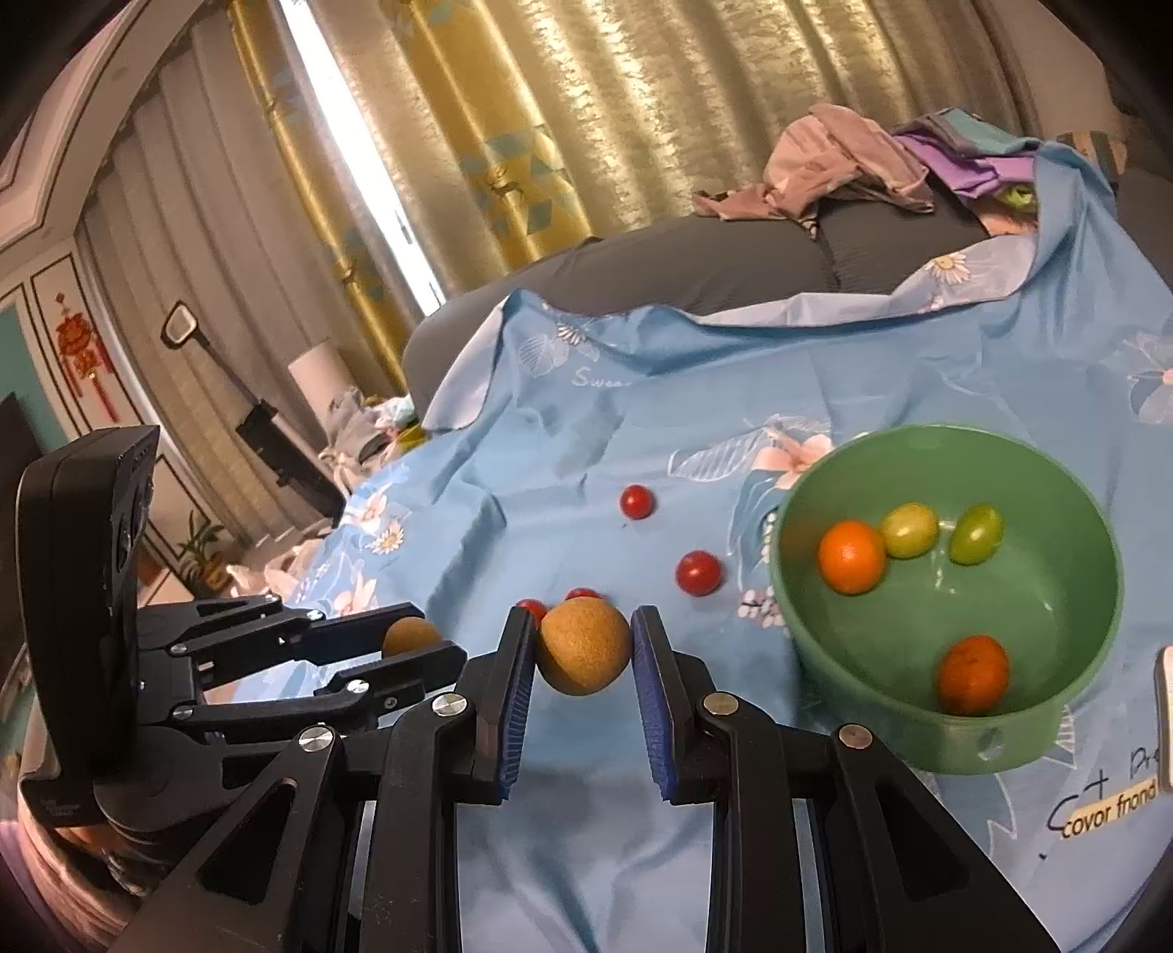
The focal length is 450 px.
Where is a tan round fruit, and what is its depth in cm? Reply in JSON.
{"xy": [585, 649], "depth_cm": 10.5}
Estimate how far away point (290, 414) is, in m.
1.397
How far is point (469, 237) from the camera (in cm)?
100.6
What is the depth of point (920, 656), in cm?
19.4
